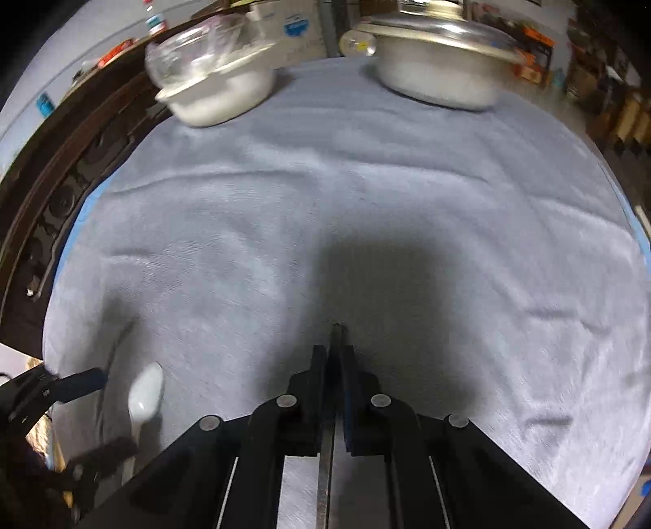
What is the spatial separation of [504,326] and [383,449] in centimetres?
10.1

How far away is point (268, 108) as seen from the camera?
253 millimetres

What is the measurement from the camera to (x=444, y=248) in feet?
0.46

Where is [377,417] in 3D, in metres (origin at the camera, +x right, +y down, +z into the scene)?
(0.016, 0.043, 0.074)

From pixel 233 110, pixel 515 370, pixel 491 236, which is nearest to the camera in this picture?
pixel 515 370

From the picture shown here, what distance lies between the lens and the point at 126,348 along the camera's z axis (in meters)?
0.14

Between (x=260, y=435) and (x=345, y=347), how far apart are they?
0.07 metres

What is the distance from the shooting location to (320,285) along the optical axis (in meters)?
0.14

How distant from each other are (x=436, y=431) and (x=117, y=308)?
0.801 ft

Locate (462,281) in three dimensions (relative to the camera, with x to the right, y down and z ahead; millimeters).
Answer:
(77, -3, 131)

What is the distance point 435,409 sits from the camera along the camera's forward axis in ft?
0.35

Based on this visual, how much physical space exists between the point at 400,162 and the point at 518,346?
0.16 metres

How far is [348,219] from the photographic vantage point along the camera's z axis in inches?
6.25

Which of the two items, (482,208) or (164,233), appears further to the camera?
(164,233)

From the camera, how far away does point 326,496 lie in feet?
0.30

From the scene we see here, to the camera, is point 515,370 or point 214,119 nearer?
point 515,370

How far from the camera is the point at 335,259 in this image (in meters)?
0.15
